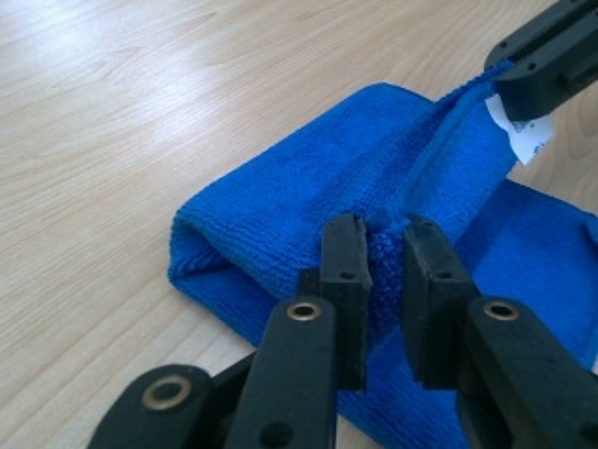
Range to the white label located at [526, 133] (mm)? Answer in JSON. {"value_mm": 154}
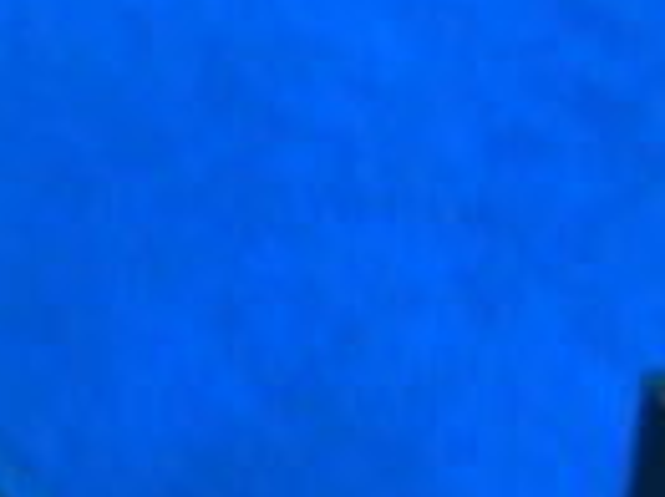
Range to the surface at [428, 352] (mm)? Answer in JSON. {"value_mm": 170}
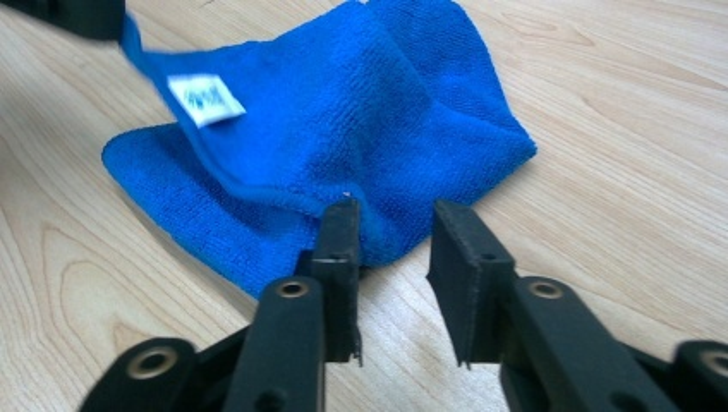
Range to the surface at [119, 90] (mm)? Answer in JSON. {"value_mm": 232}
